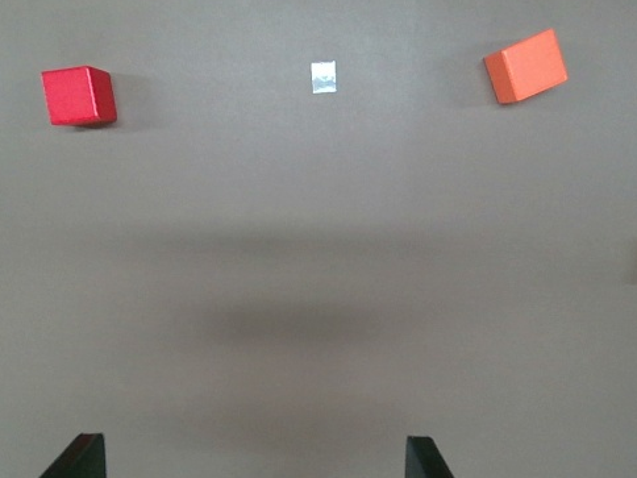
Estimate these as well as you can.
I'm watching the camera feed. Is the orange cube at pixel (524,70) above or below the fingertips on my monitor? above
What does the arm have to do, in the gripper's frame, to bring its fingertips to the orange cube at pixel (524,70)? 227 mm right, 205 mm up and 324 mm forward
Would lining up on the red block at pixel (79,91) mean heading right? no
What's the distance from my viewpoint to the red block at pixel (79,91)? 482 mm
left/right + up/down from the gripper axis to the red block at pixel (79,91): 190 mm left and 188 mm up
